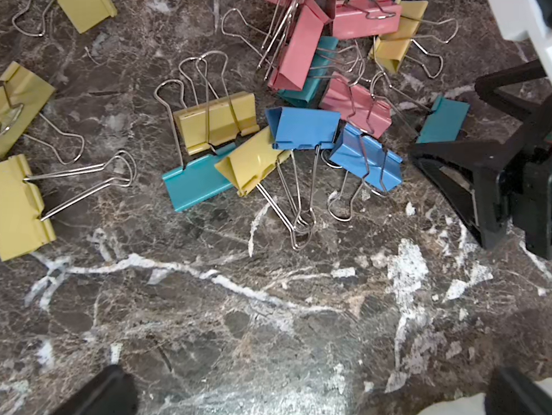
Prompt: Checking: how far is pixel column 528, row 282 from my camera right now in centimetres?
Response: 29.2

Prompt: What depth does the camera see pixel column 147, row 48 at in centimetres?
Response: 25.4

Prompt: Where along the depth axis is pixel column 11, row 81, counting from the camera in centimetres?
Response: 23.0

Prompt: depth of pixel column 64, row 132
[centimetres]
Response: 24.6

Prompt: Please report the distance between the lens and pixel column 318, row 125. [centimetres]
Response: 24.8

